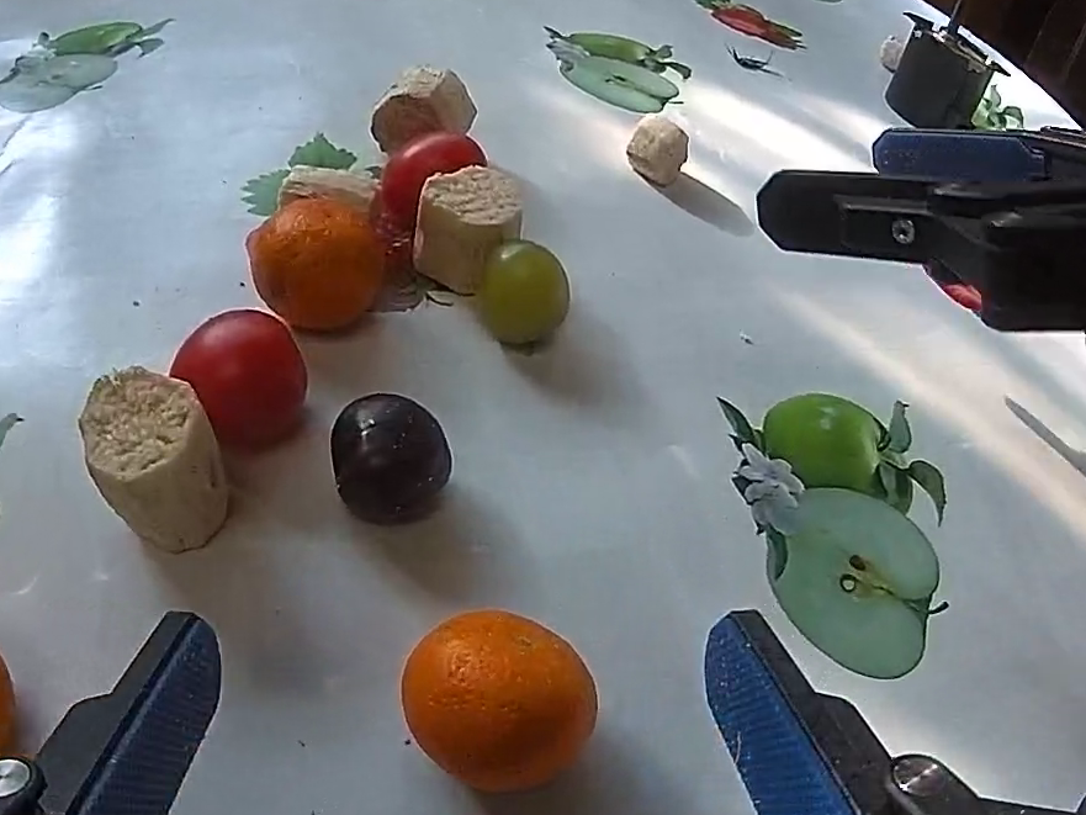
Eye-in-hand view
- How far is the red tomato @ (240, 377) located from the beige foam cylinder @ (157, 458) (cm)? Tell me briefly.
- From the red tomato @ (240, 377) to the beige foam cylinder @ (157, 458) it is 3 centimeters.
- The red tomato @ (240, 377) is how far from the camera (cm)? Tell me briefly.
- The camera is separated from the red tomato @ (240, 377) by 17 centimeters.
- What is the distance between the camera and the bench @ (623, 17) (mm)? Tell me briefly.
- In this image, the depth of the bench @ (623, 17) is roughly 398 millimeters.
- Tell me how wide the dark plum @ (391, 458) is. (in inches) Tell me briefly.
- The dark plum @ (391, 458) measures 1 inch across.
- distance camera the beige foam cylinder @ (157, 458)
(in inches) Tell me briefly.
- The distance between the lens and the beige foam cylinder @ (157, 458) is 5 inches.
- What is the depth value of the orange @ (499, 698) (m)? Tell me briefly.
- From where the picture was taken, the orange @ (499, 698) is about 0.12 meters away.
